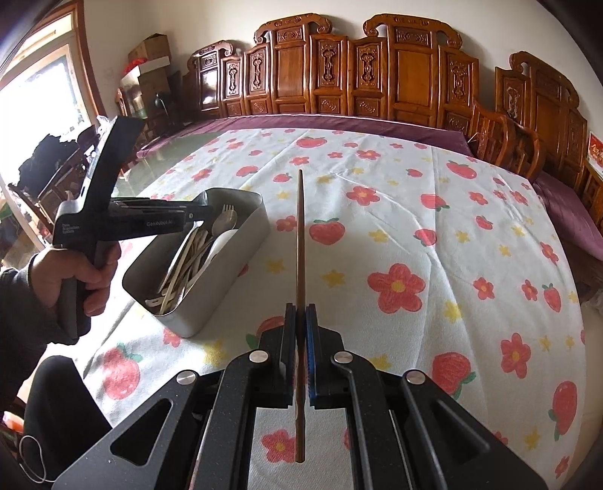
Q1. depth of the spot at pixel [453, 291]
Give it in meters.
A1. Somewhere near 0.229 meters.

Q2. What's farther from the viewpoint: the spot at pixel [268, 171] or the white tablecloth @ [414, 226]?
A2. The spot at pixel [268, 171] is the farther one.

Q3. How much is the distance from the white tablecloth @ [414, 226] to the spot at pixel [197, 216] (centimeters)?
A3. ~28.7 centimeters

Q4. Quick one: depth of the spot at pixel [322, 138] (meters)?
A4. About 0.563 meters.

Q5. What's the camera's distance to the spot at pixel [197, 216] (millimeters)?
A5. Approximately 233 millimeters.

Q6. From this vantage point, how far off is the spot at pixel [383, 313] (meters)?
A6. It's roughly 0.228 meters from the lens.

